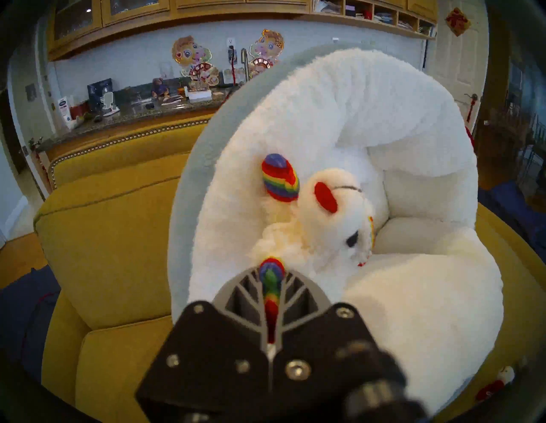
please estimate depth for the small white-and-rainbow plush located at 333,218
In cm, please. 12.5 cm
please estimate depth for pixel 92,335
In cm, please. 36.6 cm
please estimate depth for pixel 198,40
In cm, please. 128.4 cm
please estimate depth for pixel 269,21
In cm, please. 134.1 cm
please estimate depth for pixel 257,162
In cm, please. 14.7 cm
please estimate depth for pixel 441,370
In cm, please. 13.7 cm
